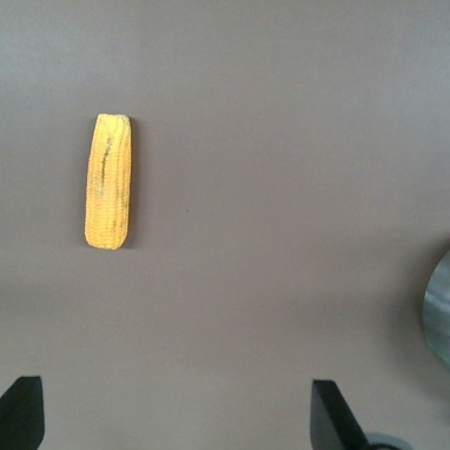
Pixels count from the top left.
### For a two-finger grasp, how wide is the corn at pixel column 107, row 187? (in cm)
~5 centimeters

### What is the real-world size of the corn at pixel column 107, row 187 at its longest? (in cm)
~15 centimeters

